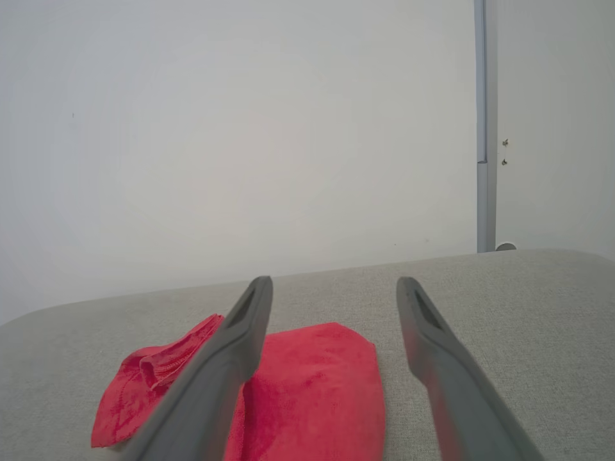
Give me the depth of the garment at pixel <317, 396>. Give it in centimeters. Just the number.
Answer: 21.0
Quick one: depth of the spot at pixel <487, 326>? Give it in centimeters. Just the number.
Answer: 29.1
Can you tell how far the spot at pixel <421, 252> is from the camera? Give it in centimeters. Just the number.
Answer: 64.4
Estimate the camera's range to the spot at pixel <138, 219>. Give it in centimeters. Just the number.
Answer: 74.4
